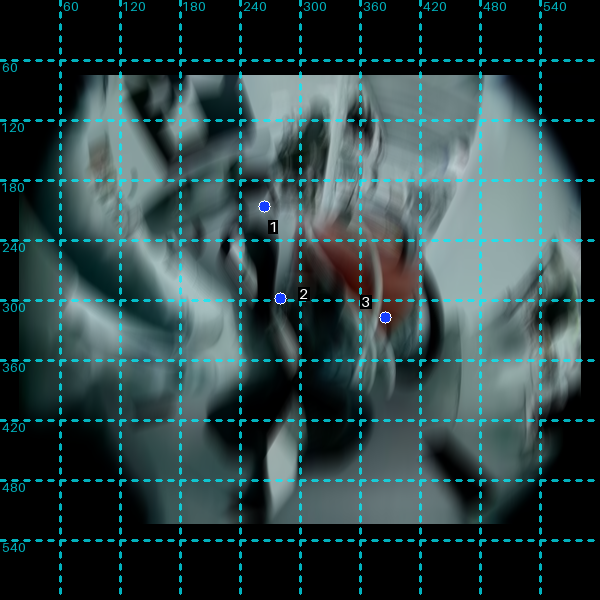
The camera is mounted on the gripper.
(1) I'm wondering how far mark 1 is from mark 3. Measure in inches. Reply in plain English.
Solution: Mark 3 and mark 1 are 7.4 in apart.
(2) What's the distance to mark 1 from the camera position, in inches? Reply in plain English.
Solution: The picture puts mark 1 at a depth of 4.0 in.
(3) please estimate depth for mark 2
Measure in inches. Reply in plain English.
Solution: Measured from the camera, mark 2 is 5.8 in away.
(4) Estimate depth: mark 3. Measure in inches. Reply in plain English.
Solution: The camera sees mark 3 at a depth of 6.1 in.
